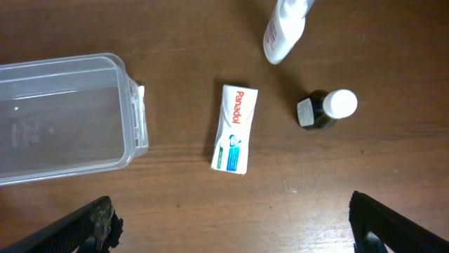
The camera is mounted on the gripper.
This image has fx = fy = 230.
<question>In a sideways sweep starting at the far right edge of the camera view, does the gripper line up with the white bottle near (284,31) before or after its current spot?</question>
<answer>Before</answer>
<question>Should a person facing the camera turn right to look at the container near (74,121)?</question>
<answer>Yes</answer>
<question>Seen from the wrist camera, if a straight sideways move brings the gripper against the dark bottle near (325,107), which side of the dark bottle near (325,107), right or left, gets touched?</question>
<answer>Left</answer>
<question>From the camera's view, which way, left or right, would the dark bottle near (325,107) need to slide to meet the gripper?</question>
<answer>Left</answer>
